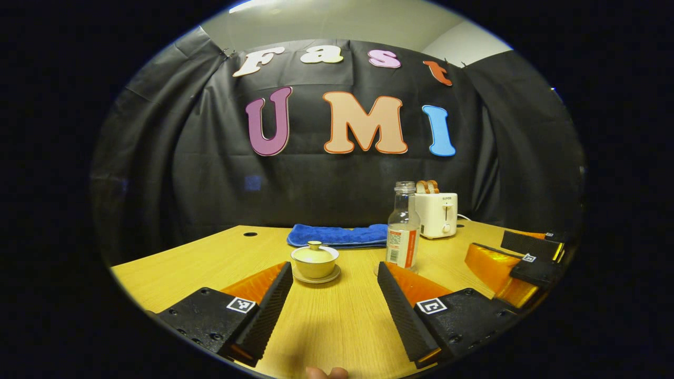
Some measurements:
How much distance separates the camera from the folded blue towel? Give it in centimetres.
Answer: Roughly 45.0 cm
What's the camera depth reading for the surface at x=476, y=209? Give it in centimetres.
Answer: Roughly 64.7 cm
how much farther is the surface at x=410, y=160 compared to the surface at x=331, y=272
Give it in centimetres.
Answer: Roughly 36.2 cm
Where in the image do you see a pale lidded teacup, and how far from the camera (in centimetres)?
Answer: x=315, y=257, 25.5 cm
